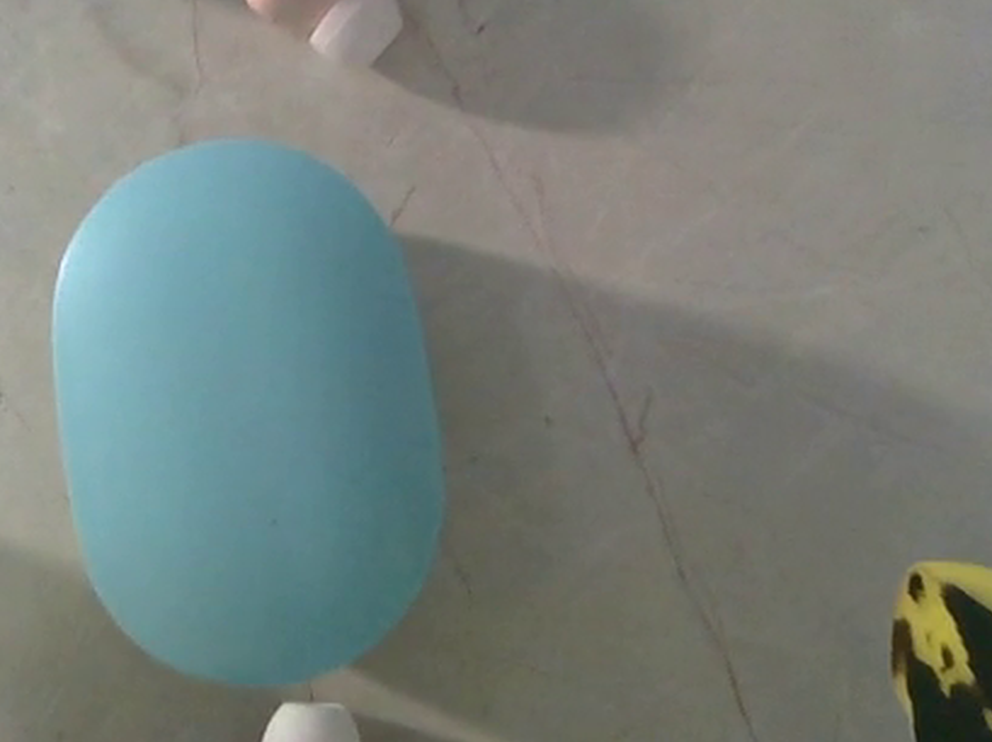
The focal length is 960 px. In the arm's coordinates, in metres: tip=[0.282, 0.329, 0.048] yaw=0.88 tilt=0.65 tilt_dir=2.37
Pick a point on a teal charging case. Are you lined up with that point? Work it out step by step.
Teal charging case: pixel (246, 401)
Spot straight below the gripper: (422, 608)
Offset right in the picture ~ -0.019 m
Offset up in the picture ~ 0.021 m
Picture right, in the arm's axes = (cos(yaw), sin(yaw)) = (cos(0.88), sin(0.88)) = (0.637, 0.771)
Picture up, in the arm's axes = (-sin(yaw), cos(yaw)) = (-0.771, 0.637)
Move = offset right * picture right + offset up * picture up = -0.019 * (0.637, 0.771) + 0.021 * (-0.771, 0.637) = (-0.028, -0.001) m
Goal = tip + move = (0.282, 0.329) + (-0.028, -0.001) = (0.254, 0.328) m
Distance to move = sqrt((-0.028)**2 + (-0.001)**2) = 0.028 m
Lined up (within 0.02 m)? 0.028 >= 0.02, so no
